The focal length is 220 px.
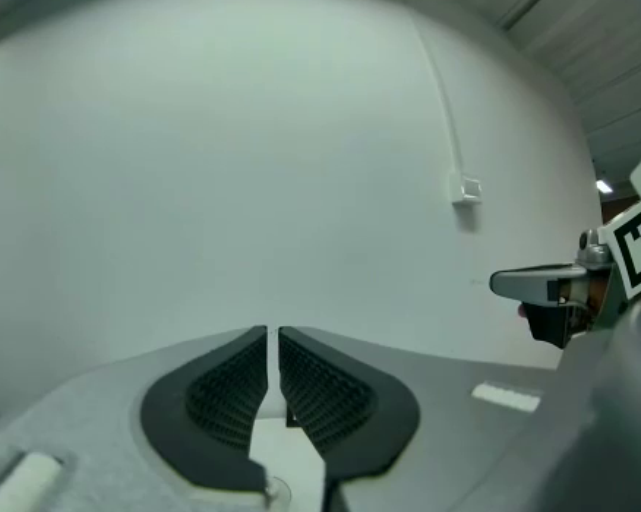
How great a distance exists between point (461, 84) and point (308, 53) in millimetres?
609

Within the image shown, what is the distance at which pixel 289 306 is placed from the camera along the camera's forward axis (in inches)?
19.16

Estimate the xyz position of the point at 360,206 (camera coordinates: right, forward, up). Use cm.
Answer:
(9.9, 52.7, 11.6)

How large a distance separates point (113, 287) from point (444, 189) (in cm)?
89.9

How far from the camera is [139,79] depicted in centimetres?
35.8

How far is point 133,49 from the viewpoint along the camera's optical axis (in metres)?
0.337

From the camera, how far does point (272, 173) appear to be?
18.50 inches

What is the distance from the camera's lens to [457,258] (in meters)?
0.609

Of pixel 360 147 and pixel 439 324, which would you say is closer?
pixel 360 147

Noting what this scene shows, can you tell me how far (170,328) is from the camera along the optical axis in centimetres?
41.7

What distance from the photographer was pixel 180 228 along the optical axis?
418 millimetres

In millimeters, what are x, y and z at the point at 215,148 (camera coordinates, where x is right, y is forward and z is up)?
(-238, 432, 248)

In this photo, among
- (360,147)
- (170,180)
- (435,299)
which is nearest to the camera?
(170,180)

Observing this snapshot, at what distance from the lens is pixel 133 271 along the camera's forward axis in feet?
1.279

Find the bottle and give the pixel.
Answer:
[271,493]

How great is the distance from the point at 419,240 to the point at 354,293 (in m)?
0.221

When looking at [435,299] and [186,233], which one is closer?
[186,233]

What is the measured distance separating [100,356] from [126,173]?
46.7 centimetres
